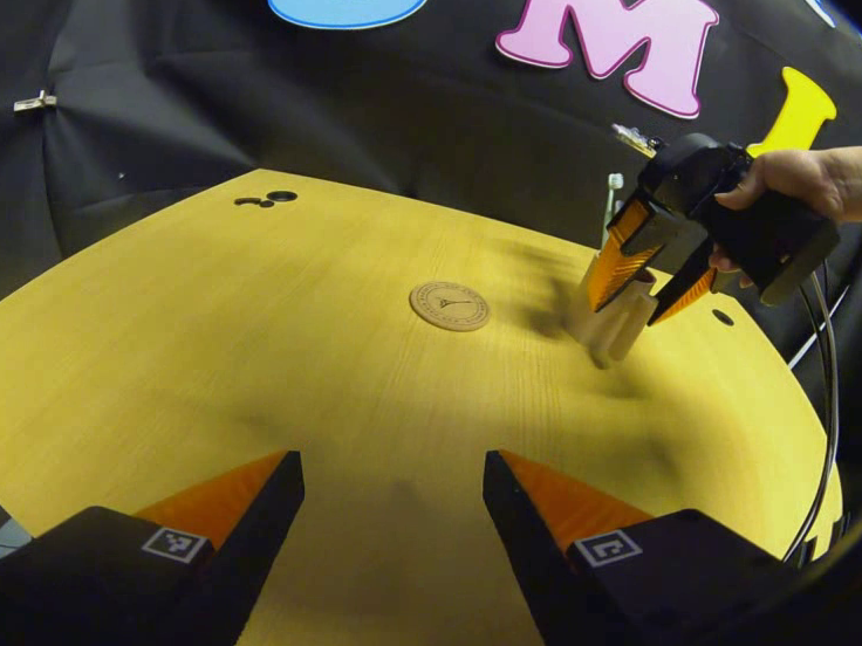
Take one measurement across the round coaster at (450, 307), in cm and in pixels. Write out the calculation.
Actual size ≈ 9.0 cm
Edge pixels: (409, 298), (490, 314)
Apparent size = √((490 − 409)² + (314 − 298)²) = 83 px
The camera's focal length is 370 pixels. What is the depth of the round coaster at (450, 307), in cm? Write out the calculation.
Depth = focal length × actual size / apparent size = 370 × 9.0 / 83 = 40.1 cm
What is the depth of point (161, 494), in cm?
16.2
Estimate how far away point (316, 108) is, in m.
0.577
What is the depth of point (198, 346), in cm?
27.9
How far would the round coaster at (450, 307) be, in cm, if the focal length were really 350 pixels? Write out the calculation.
Depth = focal length × actual size / apparent size = 350 × 9.0 / 83 = 38.0 cm
